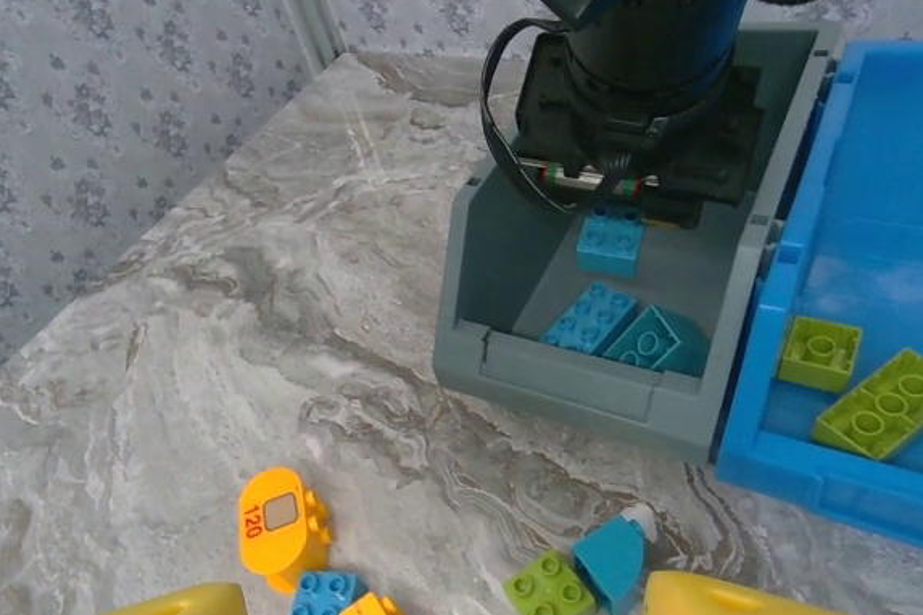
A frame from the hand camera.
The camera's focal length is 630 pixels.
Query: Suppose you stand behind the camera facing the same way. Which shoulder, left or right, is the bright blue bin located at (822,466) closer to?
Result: right
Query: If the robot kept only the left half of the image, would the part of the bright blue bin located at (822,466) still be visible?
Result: no
